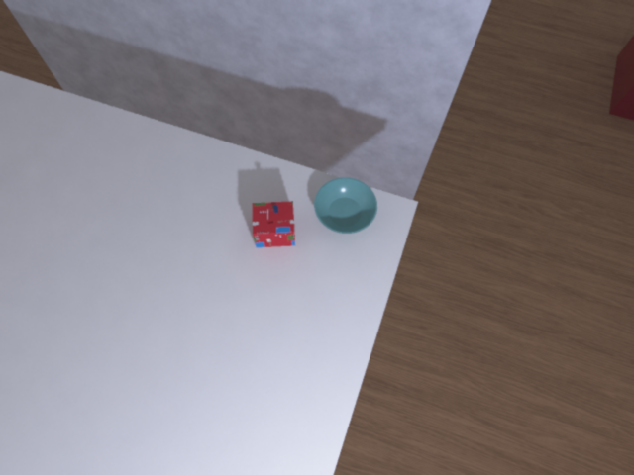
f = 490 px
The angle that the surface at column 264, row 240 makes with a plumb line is 0°.
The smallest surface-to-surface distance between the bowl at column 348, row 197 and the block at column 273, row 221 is 0.038 meters.
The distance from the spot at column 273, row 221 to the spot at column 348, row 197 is 0.168 meters.
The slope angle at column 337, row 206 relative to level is 1°.
